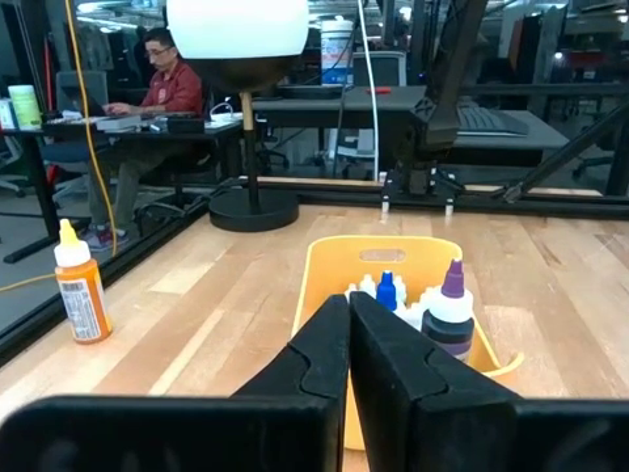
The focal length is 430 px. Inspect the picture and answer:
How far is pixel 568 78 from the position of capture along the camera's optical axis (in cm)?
334.0

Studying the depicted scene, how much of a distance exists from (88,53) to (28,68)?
45.2 centimetres

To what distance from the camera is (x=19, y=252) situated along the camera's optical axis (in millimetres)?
2392

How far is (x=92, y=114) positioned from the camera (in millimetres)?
2217

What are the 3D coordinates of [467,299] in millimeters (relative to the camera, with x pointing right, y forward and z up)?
(100, 279, -42)

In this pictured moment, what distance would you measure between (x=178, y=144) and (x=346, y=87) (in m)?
1.317

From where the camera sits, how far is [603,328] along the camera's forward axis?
1.364 feet

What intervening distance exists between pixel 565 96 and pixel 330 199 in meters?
3.327

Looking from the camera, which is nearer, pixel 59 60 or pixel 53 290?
pixel 53 290

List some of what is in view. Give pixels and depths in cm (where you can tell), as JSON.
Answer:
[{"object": "table", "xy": [516, 269], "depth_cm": 53.5}, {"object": "tray", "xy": [385, 262]}]

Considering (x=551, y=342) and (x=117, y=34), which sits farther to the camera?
(x=117, y=34)

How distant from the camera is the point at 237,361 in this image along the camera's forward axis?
1.232ft

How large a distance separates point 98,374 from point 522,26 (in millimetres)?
3800

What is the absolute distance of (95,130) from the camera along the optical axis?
190.0 centimetres

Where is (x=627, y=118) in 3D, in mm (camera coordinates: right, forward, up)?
(479, 650, 180)

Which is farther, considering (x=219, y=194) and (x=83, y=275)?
(x=219, y=194)

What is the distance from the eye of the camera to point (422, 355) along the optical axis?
0.231 feet

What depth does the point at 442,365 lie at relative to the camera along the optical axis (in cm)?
6.7
